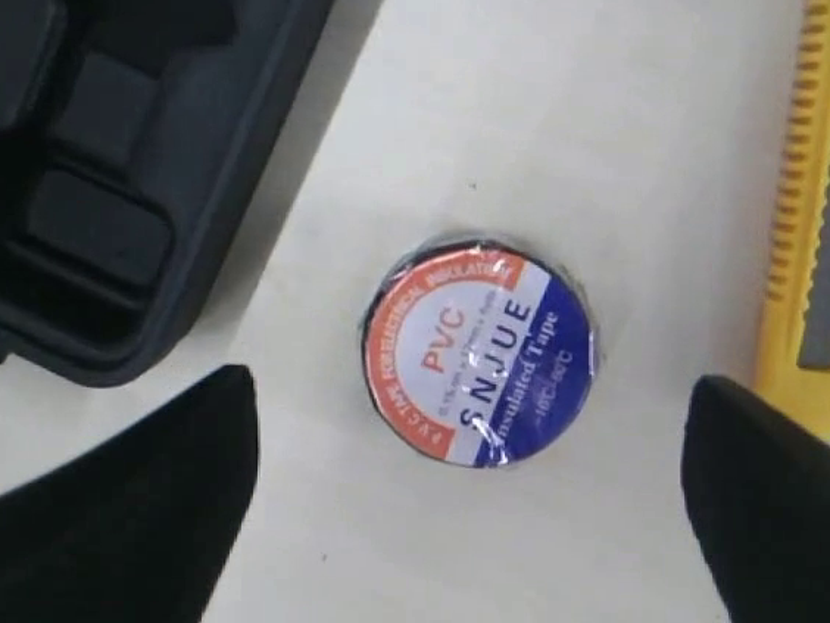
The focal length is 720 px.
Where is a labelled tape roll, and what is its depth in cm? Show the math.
Location: (480, 360)
Endpoints: (374, 303), (582, 407)
Size in pixels = sqrt((582 - 374)^2 + (407 - 303)^2) = 233 px
Physical size: about 5.2 cm
Distance = focal length * physical size / size in pixels = 720 * 5.2 / 233 = 16.1 cm
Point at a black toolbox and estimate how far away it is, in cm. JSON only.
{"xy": [150, 41], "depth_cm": 16.1}
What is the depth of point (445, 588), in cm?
18.8
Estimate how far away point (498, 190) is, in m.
0.175
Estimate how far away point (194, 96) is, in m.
0.152
